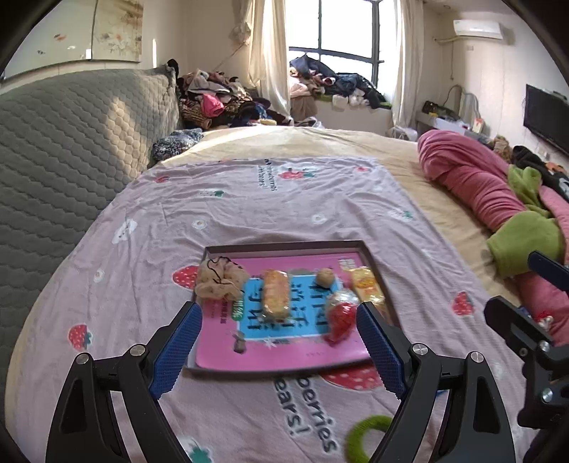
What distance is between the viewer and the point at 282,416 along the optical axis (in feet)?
0.69

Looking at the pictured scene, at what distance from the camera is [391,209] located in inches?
21.40

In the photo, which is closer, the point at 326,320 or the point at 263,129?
the point at 326,320

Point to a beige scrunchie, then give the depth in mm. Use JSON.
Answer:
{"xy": [219, 281], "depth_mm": 311}

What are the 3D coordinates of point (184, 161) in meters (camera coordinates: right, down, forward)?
(-0.429, -0.364, 0.859)

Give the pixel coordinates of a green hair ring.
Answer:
(366,440)

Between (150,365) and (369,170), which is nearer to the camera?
(150,365)

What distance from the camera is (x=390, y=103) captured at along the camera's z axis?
220.3 cm

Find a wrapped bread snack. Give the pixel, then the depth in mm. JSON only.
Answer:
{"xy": [275, 297], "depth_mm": 316}

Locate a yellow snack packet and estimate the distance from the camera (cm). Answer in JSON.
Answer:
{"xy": [366, 285], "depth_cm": 33.2}

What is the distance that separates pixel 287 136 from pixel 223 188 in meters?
0.74

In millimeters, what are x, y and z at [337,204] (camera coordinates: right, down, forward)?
(144, -101, 540)

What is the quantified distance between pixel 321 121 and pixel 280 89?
681mm

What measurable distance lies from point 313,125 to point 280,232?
6.465 feet

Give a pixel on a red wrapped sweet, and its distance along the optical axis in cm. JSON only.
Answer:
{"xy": [341, 317], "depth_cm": 27.3}

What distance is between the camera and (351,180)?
0.67m

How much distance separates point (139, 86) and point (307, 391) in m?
1.45

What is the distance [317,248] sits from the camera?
41.6 centimetres

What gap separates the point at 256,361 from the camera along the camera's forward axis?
268mm

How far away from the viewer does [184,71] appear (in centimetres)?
166.9

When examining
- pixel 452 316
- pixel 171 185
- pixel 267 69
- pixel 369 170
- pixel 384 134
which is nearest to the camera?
pixel 452 316

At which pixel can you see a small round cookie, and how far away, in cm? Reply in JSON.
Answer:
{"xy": [324, 277], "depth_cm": 35.1}

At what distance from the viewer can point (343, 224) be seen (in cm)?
48.1
